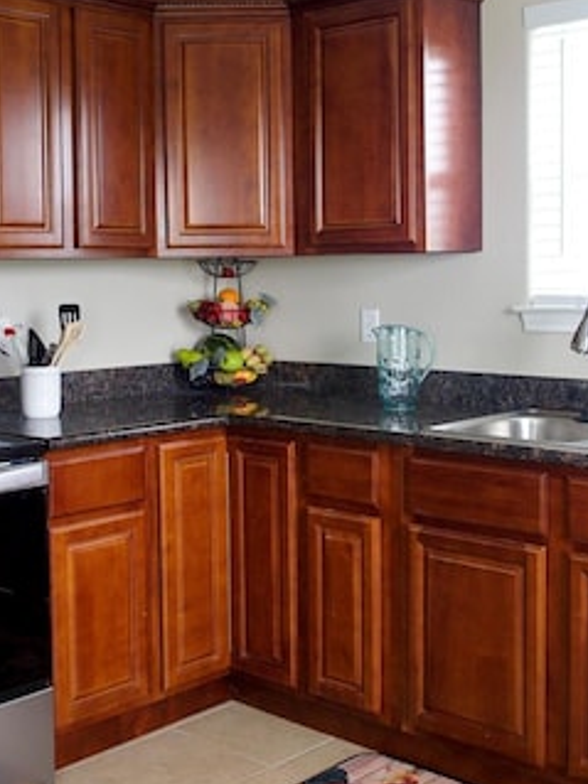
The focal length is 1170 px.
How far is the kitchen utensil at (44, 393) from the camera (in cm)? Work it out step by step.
Opposite edges: (42, 365), (42, 421)
Real size ~ 16.2 cm
Size in pixels = 421 - 365 = 56 px
Depth = focal length * real size / size in pixels = 1170 * 16.2 / 56 = 338.5 cm
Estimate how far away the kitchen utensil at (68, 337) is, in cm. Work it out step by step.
Opposite edges: (74, 315), (59, 368)
Real size ~ 16.6 cm
Size in pixels = sqrt((74 - 59)**2 + (368 - 315)**2) = 55 px
Depth = focal length * real size / size in pixels = 1170 * 16.6 / 55 = 353.1 cm
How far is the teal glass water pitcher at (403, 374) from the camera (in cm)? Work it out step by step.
Opposite edges: (400, 324), (405, 413)
Real size ~ 27.4 cm
Size in pixels = sqrt((405 - 400)**2 + (413 - 324)**2) = 89 px
Depth = focal length * real size / size in pixels = 1170 * 27.4 / 89 = 360.2 cm
